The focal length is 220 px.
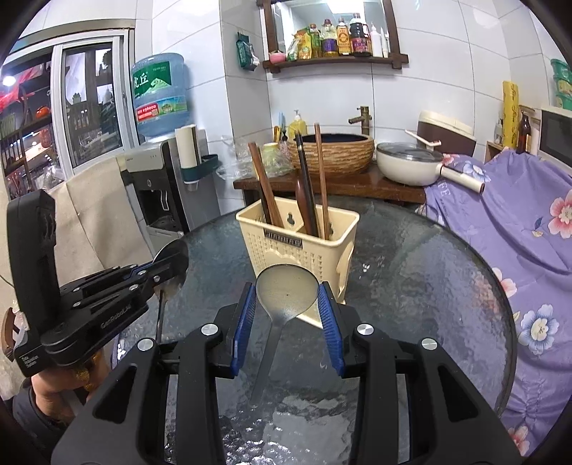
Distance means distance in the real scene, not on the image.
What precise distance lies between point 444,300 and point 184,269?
15.35 inches

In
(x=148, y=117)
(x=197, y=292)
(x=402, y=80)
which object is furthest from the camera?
(x=402, y=80)

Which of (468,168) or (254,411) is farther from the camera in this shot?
(468,168)

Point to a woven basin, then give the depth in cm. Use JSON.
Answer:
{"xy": [333, 152], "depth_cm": 76.0}

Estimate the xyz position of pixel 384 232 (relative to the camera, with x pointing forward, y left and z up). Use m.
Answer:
(0.491, -0.238, -0.005)

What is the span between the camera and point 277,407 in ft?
0.643

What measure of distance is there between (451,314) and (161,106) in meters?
1.113

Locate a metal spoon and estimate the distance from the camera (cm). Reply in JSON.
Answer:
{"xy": [173, 288], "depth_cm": 18.0}

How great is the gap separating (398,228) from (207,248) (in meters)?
0.470

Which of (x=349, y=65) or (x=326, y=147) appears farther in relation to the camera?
(x=349, y=65)

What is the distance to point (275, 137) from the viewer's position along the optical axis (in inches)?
46.05

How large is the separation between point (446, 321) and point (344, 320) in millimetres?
302

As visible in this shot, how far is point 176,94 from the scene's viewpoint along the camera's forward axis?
730 mm

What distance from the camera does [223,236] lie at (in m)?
0.543

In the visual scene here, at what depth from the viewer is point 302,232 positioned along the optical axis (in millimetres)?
299

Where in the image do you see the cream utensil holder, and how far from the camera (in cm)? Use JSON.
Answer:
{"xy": [300, 246], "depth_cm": 23.3}

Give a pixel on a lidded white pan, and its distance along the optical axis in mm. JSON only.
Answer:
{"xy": [408, 164], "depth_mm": 653}

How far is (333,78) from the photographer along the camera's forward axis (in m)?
0.942

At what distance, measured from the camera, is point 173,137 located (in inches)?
29.54

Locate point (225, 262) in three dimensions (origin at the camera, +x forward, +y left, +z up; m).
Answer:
(0.455, 0.129, -0.067)

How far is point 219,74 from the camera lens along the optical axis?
0.750 m
